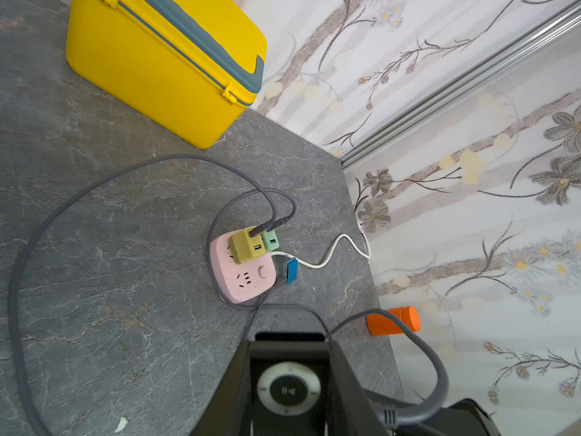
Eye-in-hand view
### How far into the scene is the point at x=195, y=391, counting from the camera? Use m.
Approximately 0.289 m.

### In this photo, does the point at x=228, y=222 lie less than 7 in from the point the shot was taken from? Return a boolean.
false

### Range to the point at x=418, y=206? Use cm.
The point at x=418, y=206 sits about 73.2 cm away.

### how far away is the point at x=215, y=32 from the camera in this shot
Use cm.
About 29.6 cm from the camera.

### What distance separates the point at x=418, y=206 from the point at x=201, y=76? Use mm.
approx 667 mm

